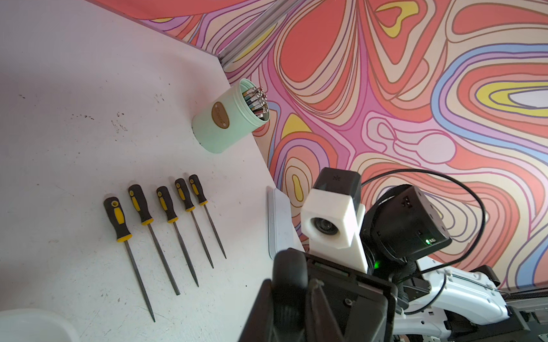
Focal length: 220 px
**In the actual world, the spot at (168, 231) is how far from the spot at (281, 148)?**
48 centimeters

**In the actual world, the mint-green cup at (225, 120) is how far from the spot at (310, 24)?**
44 centimeters

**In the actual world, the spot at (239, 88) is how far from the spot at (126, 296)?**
38 centimeters

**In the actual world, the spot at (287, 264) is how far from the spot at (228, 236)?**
42 centimeters

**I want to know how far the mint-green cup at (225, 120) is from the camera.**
48 centimeters

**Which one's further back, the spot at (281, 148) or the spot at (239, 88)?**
the spot at (281, 148)

